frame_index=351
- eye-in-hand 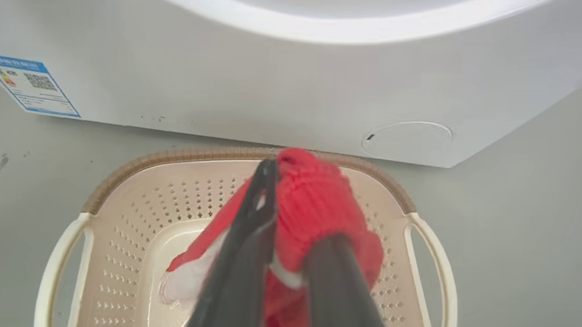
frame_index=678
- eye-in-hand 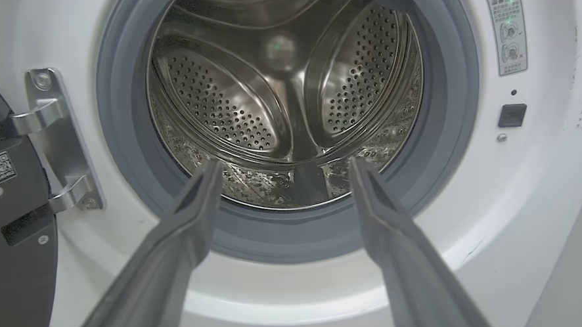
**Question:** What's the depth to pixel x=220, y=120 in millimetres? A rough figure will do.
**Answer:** 704

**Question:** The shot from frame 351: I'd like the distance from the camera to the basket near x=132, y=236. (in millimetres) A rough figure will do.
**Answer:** 337

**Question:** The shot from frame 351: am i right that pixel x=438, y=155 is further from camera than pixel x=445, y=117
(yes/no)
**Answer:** yes

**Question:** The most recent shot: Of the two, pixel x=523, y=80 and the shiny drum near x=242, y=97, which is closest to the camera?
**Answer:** pixel x=523, y=80

